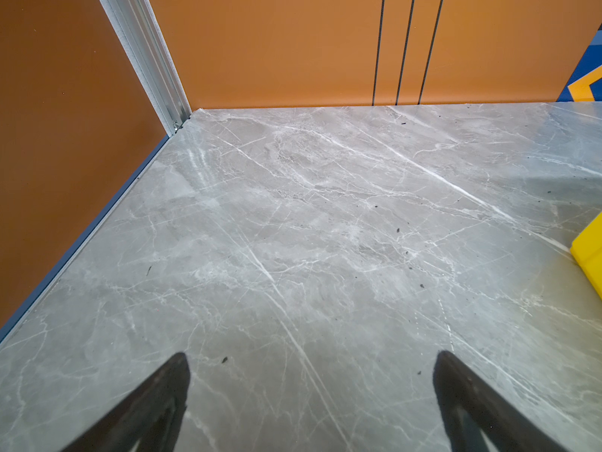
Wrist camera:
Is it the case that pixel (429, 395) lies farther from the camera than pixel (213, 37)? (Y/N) N.
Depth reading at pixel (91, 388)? Roughly 171 mm.
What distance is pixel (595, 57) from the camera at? Roughly 322 mm.
